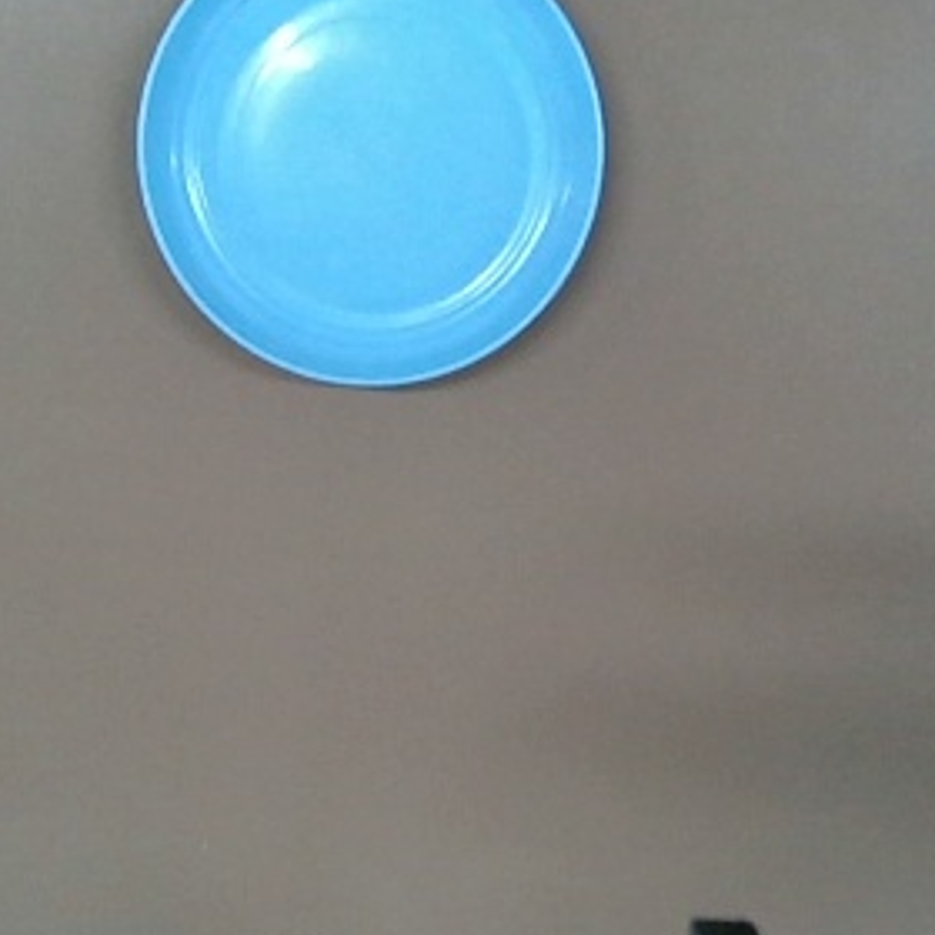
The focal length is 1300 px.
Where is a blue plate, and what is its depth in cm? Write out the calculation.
Location: (372, 145)
Opposite edges: (138, 148), (606, 148)
Apparent span = 606 − 138 = 468 px
Physical span ≈ 20.1 cm
Depth = focal length × physical span ÷ apparent span = 1300 × 20.1 ÷ 468 = 55.8 cm
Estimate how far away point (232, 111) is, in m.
0.559
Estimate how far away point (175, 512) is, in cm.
61.0
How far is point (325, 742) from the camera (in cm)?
63.3
